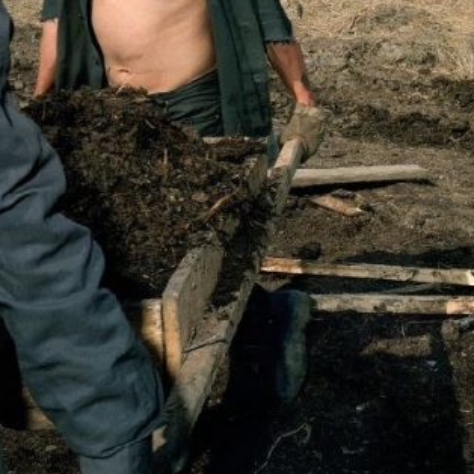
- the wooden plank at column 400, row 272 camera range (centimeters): 446.1
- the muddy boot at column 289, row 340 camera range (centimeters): 389.2
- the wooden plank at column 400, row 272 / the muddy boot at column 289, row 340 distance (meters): 0.649
